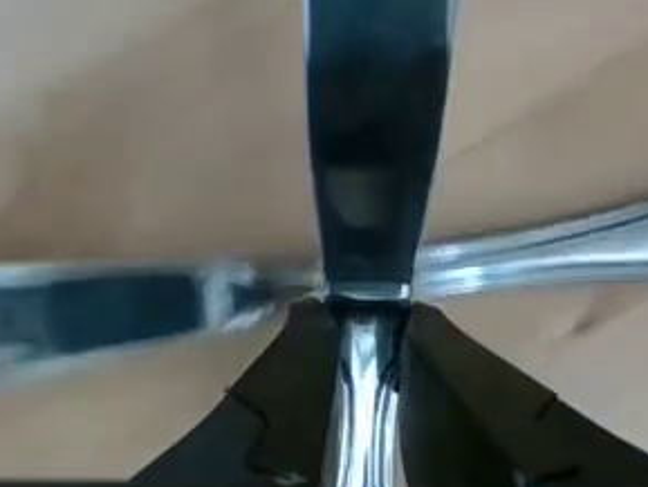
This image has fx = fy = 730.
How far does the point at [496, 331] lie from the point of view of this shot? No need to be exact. 15 cm
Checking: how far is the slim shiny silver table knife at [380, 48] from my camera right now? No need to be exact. 8 cm
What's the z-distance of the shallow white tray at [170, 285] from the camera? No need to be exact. Shallow white tray not visible
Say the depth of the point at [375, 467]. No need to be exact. 10 cm
